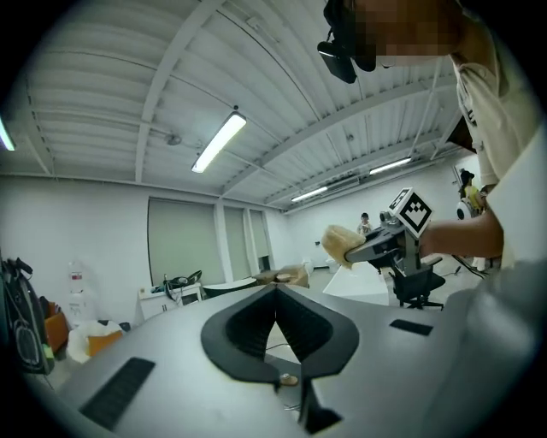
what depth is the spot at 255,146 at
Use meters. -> roughly 2.063 meters
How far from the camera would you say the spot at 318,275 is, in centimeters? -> roughly 422.3 centimeters
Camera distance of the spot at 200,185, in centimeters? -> roughly 277.0 centimeters
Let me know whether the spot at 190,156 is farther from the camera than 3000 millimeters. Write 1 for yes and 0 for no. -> 0
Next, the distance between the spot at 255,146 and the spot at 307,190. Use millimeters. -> roughly 2505 millimeters
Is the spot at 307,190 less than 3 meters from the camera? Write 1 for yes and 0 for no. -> 0
